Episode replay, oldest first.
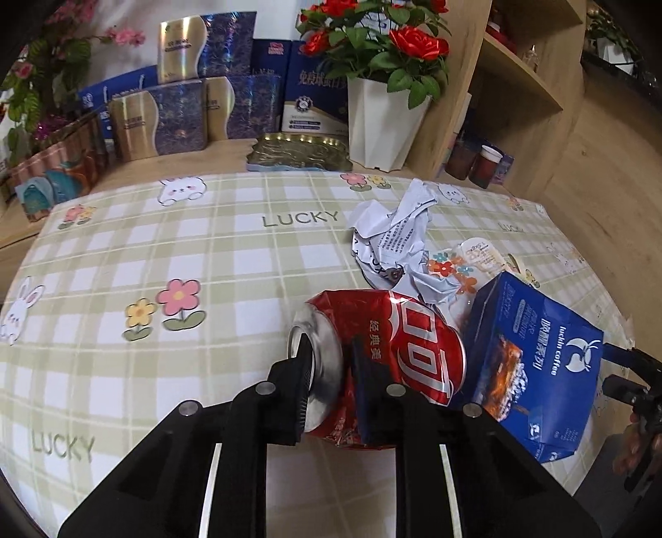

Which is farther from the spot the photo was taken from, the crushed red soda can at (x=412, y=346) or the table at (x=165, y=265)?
The table
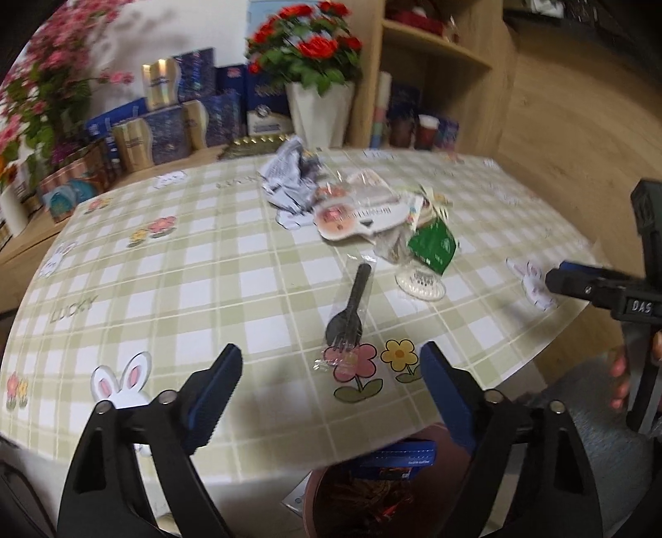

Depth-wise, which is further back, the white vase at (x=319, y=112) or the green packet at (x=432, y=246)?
The white vase
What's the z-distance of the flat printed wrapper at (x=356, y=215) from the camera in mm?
287 mm
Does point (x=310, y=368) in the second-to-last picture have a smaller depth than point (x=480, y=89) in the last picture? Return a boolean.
True
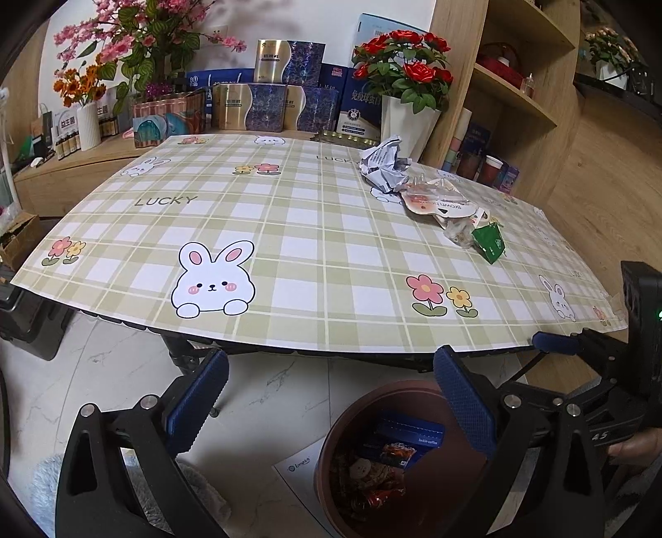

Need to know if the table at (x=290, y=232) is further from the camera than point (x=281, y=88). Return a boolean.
False
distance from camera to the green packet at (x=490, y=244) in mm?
303 mm
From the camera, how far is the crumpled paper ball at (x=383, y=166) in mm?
397 mm
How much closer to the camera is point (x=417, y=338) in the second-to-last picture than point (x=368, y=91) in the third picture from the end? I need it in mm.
156 mm
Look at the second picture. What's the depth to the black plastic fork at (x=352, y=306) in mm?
227 mm
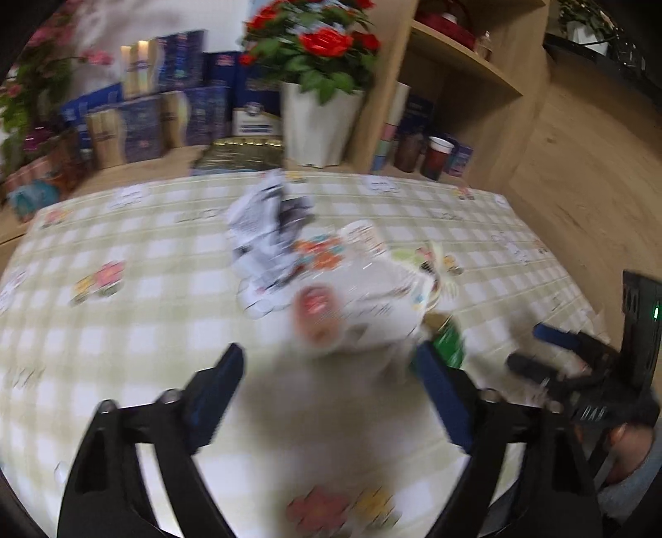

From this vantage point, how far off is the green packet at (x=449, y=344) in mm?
205 mm
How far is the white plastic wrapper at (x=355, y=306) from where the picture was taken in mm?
220 mm
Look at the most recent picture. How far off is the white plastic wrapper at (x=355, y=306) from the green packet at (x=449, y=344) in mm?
93 mm
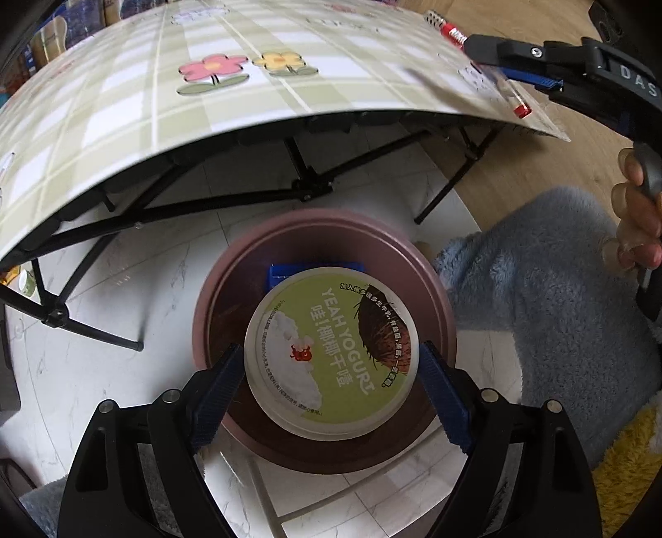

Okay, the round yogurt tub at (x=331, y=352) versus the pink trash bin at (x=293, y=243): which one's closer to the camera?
The round yogurt tub
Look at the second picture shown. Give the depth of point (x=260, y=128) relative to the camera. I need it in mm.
710 mm
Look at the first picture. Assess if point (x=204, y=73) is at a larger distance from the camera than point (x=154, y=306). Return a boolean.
True
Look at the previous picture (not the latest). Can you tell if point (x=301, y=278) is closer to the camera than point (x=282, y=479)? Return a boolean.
False
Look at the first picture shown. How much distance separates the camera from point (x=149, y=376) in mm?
139 mm
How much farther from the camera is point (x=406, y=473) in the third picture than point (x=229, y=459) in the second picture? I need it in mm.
249 mm
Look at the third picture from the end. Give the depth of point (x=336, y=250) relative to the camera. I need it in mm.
256 mm
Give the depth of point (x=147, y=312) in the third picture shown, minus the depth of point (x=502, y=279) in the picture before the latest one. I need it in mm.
-185 mm
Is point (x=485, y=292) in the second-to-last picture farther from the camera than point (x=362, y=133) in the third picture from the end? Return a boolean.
False
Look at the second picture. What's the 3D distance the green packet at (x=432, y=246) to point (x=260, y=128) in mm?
715 mm
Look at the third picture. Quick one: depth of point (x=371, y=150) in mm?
407 mm
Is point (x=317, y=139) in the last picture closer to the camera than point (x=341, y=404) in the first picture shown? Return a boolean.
False
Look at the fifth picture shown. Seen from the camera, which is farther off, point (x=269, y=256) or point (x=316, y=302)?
Point (x=269, y=256)
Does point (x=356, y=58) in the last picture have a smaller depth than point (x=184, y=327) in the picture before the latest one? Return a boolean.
True
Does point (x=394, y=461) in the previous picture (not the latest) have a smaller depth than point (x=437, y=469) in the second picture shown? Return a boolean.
True
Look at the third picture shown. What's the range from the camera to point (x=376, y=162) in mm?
398 mm
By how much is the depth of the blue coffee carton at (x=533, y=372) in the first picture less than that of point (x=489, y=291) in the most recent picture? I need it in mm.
139 mm
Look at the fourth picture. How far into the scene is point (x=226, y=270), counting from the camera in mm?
257 mm
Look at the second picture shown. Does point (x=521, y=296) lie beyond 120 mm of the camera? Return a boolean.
True
